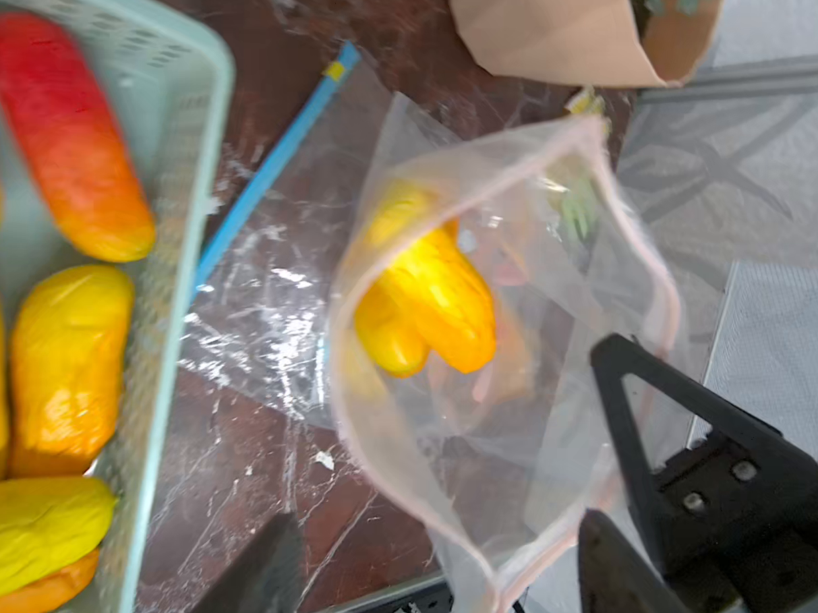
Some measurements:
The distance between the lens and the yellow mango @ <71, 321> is 9.4 in.
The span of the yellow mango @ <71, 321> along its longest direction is 4.2 in.
